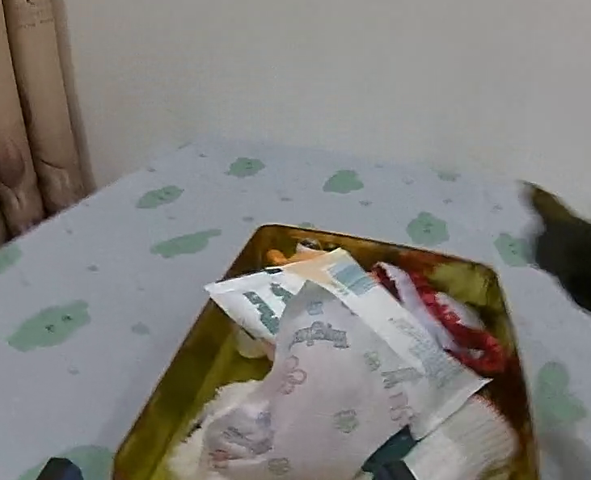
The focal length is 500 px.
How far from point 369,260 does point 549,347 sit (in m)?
0.155

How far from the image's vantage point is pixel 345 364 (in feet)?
0.630

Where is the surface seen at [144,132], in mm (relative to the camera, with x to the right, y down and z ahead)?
(-241, -182, 778)

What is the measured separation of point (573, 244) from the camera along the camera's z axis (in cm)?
16.2

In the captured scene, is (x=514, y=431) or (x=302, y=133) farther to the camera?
(x=302, y=133)

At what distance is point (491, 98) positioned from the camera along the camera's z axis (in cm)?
56.8

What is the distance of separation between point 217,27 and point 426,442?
24.30 inches

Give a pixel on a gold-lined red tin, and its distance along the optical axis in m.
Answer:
(154, 459), 0.202 m

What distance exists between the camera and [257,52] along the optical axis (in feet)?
2.131

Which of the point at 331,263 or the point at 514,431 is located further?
the point at 331,263

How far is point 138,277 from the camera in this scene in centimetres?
38.4

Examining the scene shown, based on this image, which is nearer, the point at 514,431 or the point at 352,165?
the point at 514,431

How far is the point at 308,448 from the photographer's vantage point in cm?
17.6

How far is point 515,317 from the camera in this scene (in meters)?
0.368

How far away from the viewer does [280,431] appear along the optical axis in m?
0.174

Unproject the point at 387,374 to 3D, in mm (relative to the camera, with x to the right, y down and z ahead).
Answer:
(38, 53, 193)

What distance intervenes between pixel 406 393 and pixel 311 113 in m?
0.531

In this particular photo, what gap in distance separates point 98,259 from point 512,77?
508 mm
